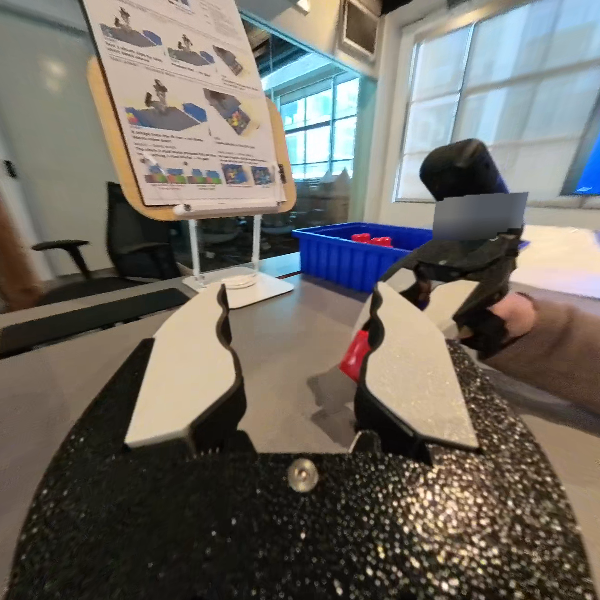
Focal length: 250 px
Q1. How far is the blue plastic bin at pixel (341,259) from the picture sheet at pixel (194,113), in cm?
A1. 37 cm

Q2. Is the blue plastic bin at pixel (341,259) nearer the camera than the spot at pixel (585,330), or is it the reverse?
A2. The spot at pixel (585,330)

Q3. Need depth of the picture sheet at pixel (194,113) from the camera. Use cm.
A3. 43 cm

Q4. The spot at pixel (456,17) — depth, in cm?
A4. 309 cm

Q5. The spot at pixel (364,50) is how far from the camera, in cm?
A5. 324 cm

